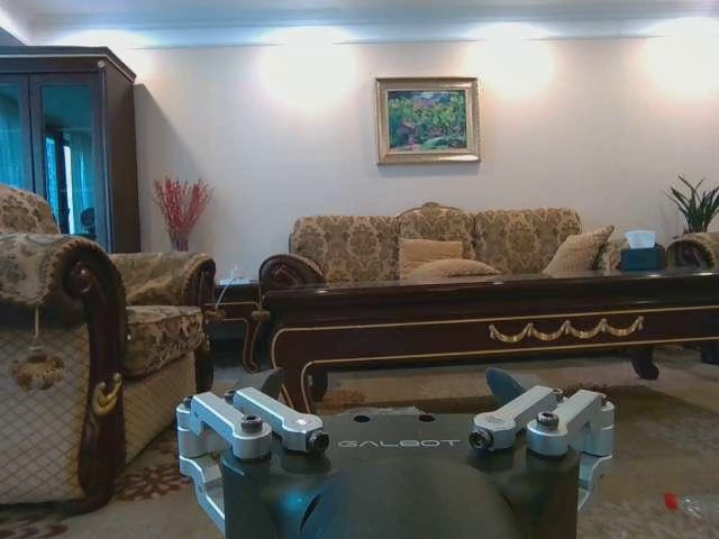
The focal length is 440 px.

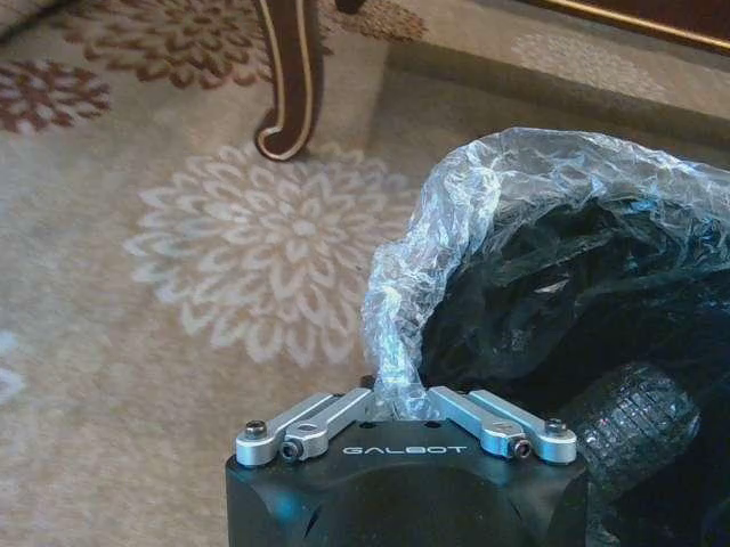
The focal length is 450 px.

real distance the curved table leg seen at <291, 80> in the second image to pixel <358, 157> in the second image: 0.19 m
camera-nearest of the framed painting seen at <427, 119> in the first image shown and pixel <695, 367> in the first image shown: pixel <695, 367> in the first image shown
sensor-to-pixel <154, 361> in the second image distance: 0.49 m
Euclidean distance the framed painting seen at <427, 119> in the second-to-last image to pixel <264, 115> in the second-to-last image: 1.26 m
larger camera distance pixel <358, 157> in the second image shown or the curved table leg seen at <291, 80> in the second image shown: pixel <358, 157> in the second image shown
